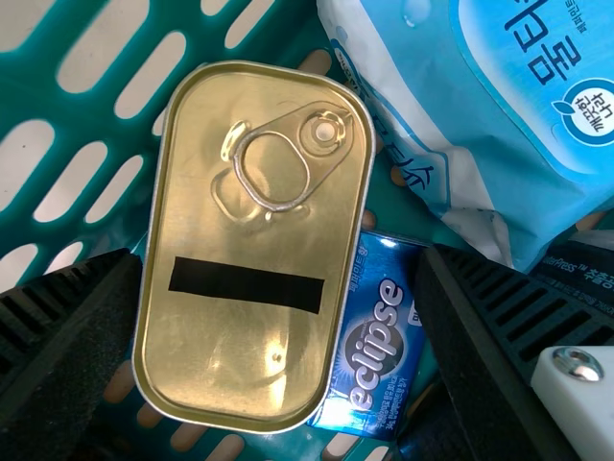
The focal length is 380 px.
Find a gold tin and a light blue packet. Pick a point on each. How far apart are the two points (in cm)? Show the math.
Gold tin: at (252, 254), depth: about 10.4 cm
Light blue packet: at (488, 126), depth: about 11.2 cm
Gap in the image plane: about 7.9 cm
Depth gap = 11.2 - 10.4 = 0.8 cm
Total distance = sqrt(gap in the image plane^2 + depth gap^2) = sqrt(7.9^2 + 0.8^2) = 7.9 cm
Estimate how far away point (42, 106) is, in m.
0.073
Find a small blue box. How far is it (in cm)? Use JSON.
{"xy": [371, 347], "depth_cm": 13.4}
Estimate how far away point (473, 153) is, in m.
0.116
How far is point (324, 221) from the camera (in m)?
0.104
